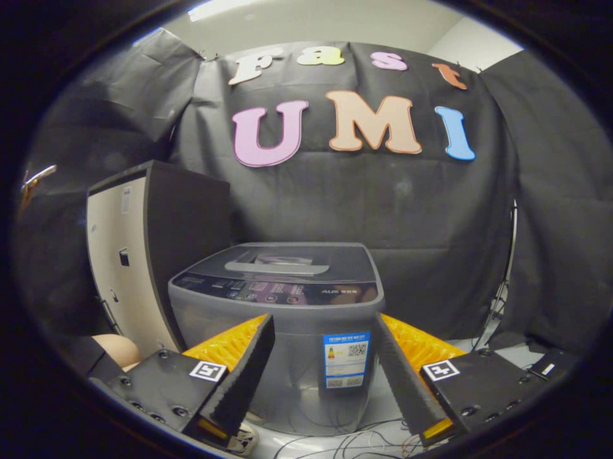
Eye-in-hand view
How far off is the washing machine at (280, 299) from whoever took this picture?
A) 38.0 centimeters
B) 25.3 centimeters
B
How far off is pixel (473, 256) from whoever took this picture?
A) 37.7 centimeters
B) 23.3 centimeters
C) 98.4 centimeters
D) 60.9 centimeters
D
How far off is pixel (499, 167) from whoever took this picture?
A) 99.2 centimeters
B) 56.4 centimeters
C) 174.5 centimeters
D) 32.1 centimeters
B
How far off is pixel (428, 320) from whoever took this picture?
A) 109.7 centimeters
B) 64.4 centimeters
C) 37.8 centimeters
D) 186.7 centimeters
B
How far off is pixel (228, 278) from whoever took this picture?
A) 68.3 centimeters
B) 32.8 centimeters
B
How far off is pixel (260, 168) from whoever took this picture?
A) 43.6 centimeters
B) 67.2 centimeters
B
